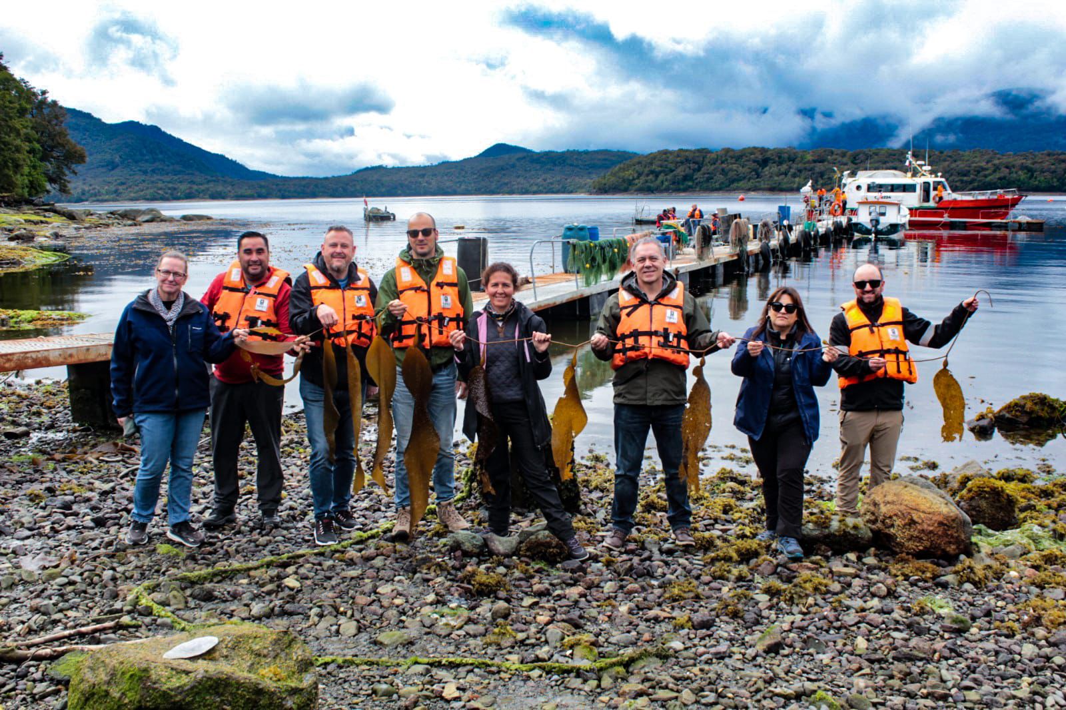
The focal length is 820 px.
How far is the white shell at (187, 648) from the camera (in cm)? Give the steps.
Edge pixels: (163, 658), (219, 639)
Real size ~ 21.5 cm
Size in the image = sqrt((219 - 163)**2 + (658 - 639)**2) = 59 px
Distance = focal length * real size / size in the image = 820 * 21.5 / 59 = 298.8 cm
